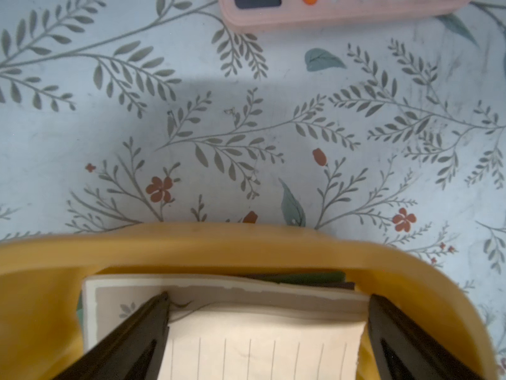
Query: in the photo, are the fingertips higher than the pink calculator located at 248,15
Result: no
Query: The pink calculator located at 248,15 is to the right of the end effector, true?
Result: no
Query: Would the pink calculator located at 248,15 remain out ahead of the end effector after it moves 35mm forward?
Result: yes
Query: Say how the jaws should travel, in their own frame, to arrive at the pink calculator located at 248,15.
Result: 12mm to the left / 109mm up / 54mm forward
